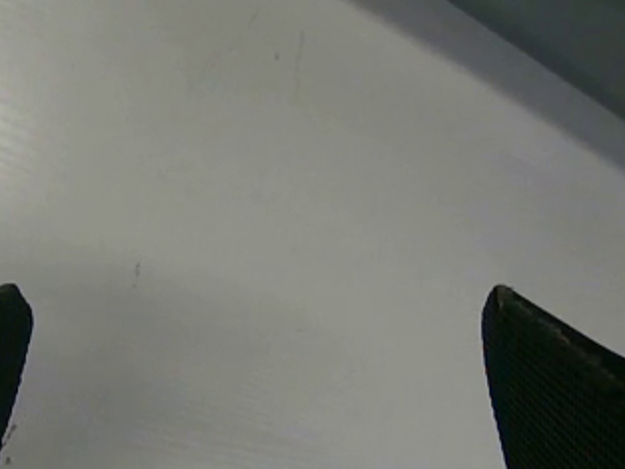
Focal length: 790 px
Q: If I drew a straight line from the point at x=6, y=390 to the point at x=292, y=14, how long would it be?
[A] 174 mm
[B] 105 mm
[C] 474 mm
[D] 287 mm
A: D
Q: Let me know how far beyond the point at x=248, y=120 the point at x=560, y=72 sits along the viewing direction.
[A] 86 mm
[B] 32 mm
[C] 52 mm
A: A
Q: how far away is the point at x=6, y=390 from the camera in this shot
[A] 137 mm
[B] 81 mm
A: A
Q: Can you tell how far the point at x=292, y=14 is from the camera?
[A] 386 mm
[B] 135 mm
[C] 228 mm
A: A
